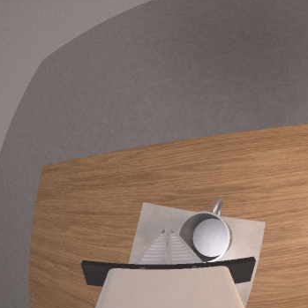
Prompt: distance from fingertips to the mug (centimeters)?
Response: 23.4

